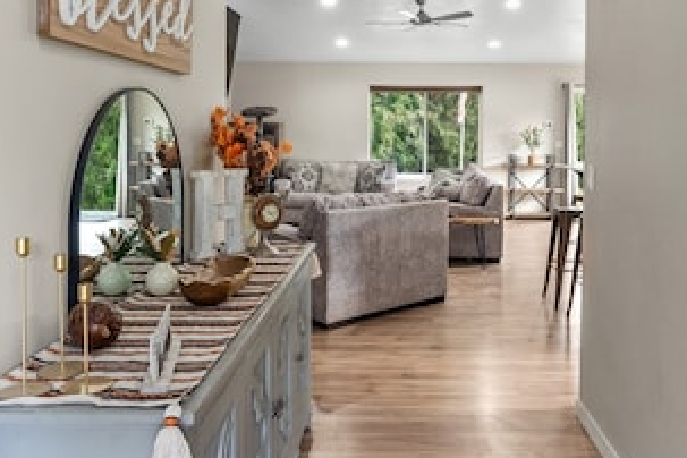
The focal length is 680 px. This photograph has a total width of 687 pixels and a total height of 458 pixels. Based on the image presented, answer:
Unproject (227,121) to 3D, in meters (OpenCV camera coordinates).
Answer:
(-0.48, -0.46, 2.87)

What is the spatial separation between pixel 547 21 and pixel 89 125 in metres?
7.74

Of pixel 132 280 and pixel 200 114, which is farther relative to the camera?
pixel 200 114

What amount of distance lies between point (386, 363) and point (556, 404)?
1042 millimetres

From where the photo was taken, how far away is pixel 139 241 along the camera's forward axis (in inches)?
89.4

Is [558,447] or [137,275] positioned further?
[558,447]

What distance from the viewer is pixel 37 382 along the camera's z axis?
1.51 metres

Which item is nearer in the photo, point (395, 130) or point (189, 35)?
point (189, 35)

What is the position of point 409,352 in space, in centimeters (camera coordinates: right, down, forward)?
(42, 74, 433)

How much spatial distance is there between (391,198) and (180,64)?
10.9 ft

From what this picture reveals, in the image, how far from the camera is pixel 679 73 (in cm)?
204

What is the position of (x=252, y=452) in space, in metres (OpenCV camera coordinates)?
(-0.24, 0.59, 1.99)

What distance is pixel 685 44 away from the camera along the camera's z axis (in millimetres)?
1984

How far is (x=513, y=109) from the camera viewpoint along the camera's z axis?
35.7ft

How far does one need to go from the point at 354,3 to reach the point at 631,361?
6513 millimetres

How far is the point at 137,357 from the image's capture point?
1.67m

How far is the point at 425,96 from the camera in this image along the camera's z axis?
1125 centimetres

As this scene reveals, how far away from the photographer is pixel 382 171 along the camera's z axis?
32.5ft

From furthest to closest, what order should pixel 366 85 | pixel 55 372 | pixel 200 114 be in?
1. pixel 366 85
2. pixel 200 114
3. pixel 55 372

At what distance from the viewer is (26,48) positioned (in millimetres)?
1598

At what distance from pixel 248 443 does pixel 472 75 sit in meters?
9.78

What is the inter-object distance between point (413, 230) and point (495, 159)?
6061 mm

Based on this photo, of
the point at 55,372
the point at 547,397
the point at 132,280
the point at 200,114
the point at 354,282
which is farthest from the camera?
the point at 354,282
